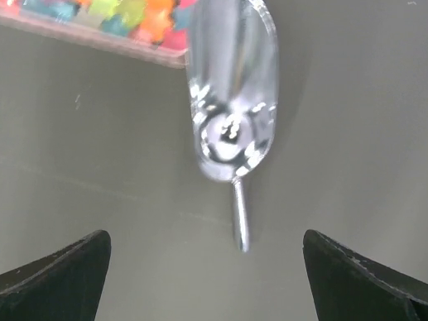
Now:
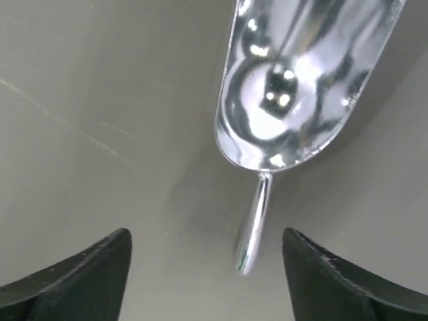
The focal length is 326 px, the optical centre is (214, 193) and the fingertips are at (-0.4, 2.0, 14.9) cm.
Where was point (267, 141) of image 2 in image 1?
[232, 159]
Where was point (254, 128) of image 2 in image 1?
[221, 154]
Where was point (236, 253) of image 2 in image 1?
[235, 240]
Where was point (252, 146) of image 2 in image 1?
[224, 165]
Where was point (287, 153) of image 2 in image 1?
[246, 163]
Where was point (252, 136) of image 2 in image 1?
[222, 159]
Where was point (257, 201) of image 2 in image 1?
[237, 200]
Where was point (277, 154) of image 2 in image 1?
[240, 165]
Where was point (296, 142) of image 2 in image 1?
[249, 155]
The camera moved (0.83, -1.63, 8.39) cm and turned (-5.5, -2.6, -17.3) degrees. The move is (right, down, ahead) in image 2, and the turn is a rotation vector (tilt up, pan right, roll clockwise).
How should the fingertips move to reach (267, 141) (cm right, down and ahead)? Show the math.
Match in image 1: (232, 159)
Lens distortion: small
With the camera's turn undone = (232, 159) rotated by (5.5, 2.6, 17.3) degrees = (261, 137)
Shift in x = 261 - 267 = -6 px, too small to triangulate
Depth: about 14.1 cm
Right of the camera = (x - centre x) * depth / focal length = (267 - 214) * 14.1 / 326 = 2.3 cm
Down from the camera = (y - centre y) * depth / focal length = (141 - 193) * 14.1 / 326 = -2.2 cm
Offset = (right, down, depth) - fingertips = (2.3, -2.2, 14.1) - (-0.4, 2.0, 14.9) = (2.7, -4.2, -0.8) cm
Between the fingers? no
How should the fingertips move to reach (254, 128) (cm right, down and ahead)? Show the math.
Match in image 1: (221, 154)
Lens distortion: small
With the camera's turn undone = (221, 154) rotated by (5.5, 2.6, 17.3) degrees = (252, 128)
Shift in x = 252 - 254 = -2 px, too small to triangulate
Depth: about 13.9 cm
Right of the camera = (x - centre x) * depth / focal length = (254 - 214) * 13.9 / 326 = 1.7 cm
Down from the camera = (y - centre y) * depth / focal length = (128 - 193) * 13.9 / 326 = -2.8 cm
Offset = (right, down, depth) - fingertips = (1.7, -2.8, 13.9) - (-0.4, 2.0, 14.9) = (2.1, -4.8, -1.0) cm
Between the fingers? no
